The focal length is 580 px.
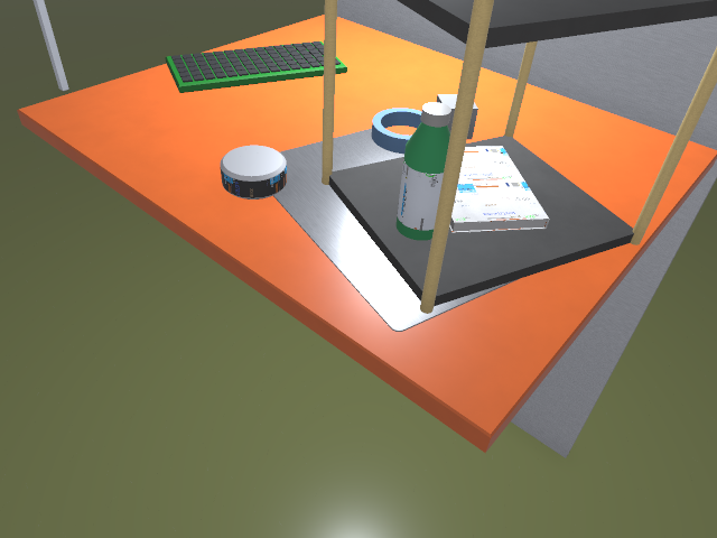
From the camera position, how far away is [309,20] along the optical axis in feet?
4.168

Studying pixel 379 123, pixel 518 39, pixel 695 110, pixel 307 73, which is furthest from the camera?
pixel 307 73

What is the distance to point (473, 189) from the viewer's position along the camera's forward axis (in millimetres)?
739

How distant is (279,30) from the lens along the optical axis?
1.214 m

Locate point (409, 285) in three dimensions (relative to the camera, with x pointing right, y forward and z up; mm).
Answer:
(56, 639, -18)

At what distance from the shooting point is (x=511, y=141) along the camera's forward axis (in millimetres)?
872

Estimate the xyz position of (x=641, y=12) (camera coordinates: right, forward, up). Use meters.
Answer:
(0.237, 0.489, 0.215)

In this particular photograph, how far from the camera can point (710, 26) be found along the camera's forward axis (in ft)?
2.884

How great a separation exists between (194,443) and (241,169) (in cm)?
101.5

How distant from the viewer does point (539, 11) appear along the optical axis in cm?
46.6

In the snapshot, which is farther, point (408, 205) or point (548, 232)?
point (548, 232)

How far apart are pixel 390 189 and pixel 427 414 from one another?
3.348 feet

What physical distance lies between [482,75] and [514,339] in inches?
26.32

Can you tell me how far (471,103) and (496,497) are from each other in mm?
1244

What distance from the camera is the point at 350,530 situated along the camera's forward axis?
4.498 ft

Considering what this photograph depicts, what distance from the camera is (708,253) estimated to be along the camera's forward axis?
7.402 feet

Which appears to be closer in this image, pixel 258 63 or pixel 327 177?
pixel 327 177
